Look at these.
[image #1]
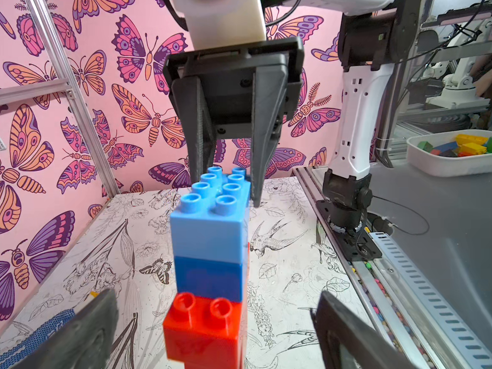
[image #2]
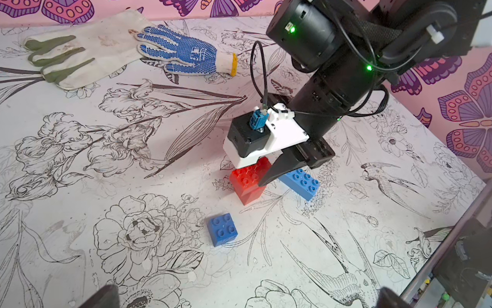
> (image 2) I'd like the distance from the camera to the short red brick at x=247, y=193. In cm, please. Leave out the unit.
37.9
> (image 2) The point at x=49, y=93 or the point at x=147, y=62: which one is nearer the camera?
point at x=49, y=93
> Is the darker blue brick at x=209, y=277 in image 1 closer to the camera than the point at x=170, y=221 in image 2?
yes
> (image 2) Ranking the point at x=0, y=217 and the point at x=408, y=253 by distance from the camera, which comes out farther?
point at x=408, y=253
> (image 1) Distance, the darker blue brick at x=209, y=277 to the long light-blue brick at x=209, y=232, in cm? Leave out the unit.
2.0
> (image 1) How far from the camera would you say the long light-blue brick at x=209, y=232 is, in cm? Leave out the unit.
8.4
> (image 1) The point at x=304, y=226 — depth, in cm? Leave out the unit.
58.5
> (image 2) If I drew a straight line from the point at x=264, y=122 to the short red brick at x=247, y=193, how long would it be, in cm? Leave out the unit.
15.6
